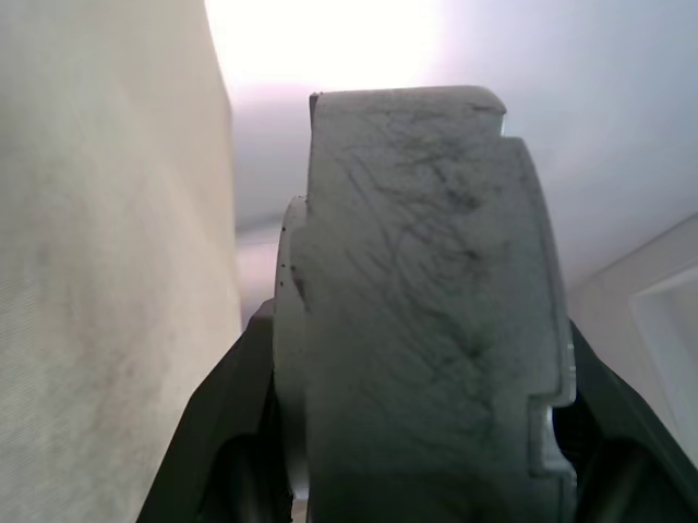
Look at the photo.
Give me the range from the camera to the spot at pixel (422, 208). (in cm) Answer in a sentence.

The spot at pixel (422, 208) has a depth from the camera of 6.3 cm.

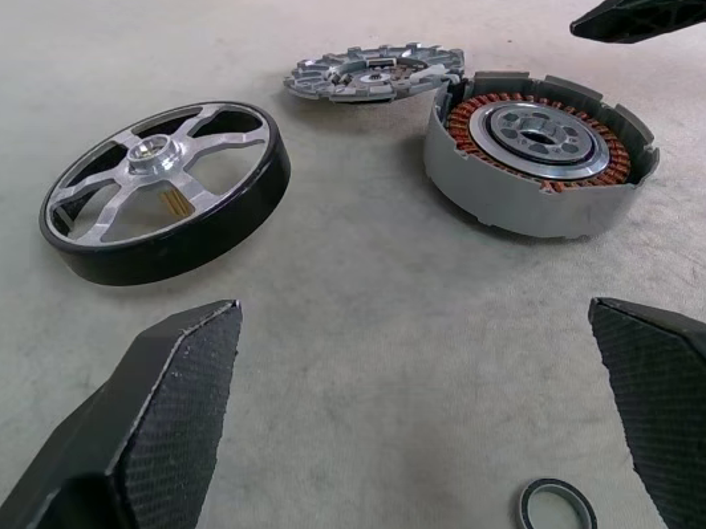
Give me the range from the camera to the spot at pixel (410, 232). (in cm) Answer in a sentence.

The spot at pixel (410, 232) has a depth from the camera of 19.9 cm.

